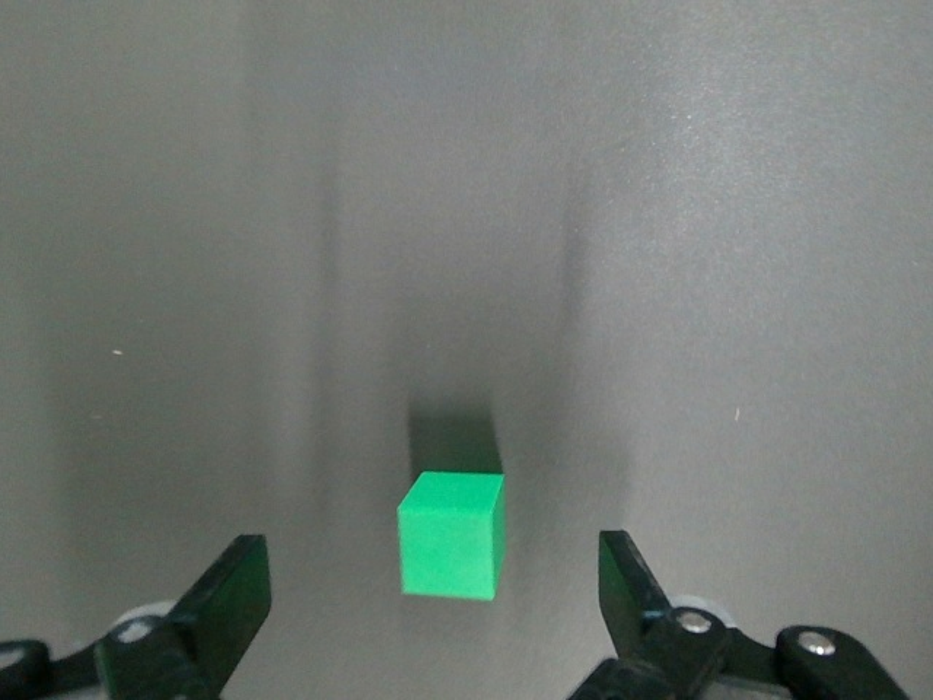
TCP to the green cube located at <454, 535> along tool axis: 34 millimetres
